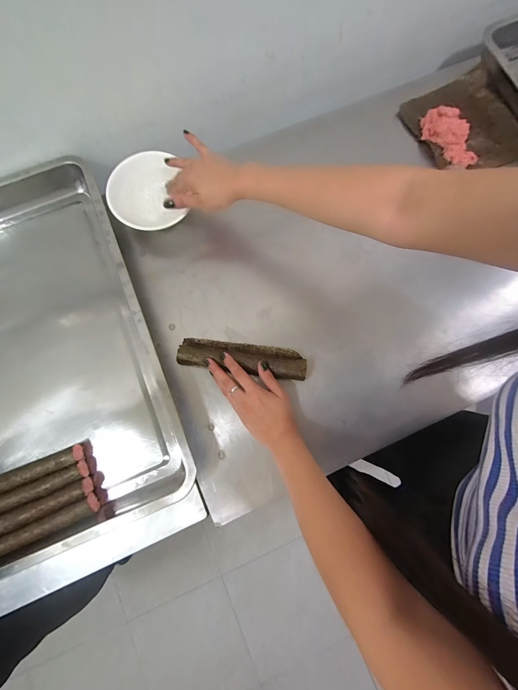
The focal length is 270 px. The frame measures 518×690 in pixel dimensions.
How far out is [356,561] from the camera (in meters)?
0.241

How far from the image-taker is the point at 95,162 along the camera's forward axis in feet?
1.663

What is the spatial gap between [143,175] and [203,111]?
0.177 m

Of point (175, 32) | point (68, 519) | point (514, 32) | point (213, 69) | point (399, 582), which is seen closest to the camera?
point (399, 582)

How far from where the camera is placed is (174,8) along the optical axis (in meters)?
0.413

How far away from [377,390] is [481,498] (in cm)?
25.9

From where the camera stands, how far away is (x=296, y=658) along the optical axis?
1.069 metres

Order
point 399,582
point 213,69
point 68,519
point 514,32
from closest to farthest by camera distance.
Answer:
1. point 399,582
2. point 68,519
3. point 213,69
4. point 514,32

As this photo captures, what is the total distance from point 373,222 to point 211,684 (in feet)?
5.216

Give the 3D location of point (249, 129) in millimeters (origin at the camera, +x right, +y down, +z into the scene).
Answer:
(-20, -434, 550)

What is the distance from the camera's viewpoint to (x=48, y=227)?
52.1 cm

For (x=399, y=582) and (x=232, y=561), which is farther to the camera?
(x=232, y=561)

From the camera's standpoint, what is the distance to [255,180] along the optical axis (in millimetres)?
363

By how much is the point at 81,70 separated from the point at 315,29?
0.385m

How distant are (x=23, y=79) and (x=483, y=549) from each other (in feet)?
2.400

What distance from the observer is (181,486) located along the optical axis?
375 millimetres

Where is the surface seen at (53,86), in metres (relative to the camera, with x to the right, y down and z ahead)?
(-0.312, -0.392, 0.415)

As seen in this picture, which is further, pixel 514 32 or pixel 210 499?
pixel 514 32

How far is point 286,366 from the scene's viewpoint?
0.428 metres

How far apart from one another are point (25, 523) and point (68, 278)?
441mm

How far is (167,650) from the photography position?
3.451 ft

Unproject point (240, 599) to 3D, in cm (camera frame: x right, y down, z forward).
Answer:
(-7.3, 101.7, 109.5)

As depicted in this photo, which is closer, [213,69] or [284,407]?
[284,407]
